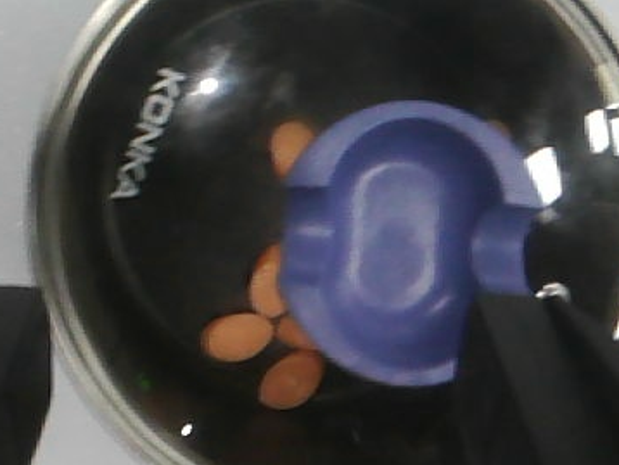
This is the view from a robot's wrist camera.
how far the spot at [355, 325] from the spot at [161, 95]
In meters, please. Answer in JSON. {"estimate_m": 0.128}
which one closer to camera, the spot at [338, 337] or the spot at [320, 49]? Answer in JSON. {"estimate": "spot at [338, 337]"}
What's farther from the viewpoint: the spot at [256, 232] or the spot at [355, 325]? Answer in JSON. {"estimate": "spot at [256, 232]"}
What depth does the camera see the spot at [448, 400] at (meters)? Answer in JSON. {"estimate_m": 0.269}
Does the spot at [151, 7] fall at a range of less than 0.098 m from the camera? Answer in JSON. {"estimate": false}
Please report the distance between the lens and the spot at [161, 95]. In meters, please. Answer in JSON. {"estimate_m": 0.277}
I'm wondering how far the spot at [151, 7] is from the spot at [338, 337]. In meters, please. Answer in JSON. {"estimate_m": 0.098}
